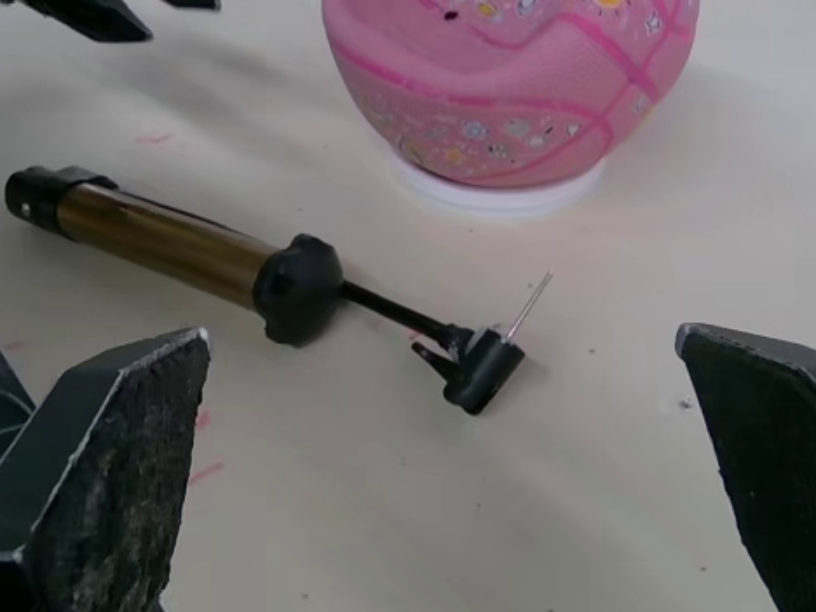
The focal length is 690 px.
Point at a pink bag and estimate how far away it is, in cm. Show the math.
Pixel: (511, 30)
Opposite edges: (330, 40), (693, 40)
Size in pixels = 693 - 330 = 363 px
Actual size: about 15.4 cm
Depth = focal length * actual size / size in pixels = 690 * 15.4 / 363 = 29.3 cm
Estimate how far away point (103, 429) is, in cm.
6.7
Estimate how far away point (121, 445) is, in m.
0.071
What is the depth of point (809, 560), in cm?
7.3
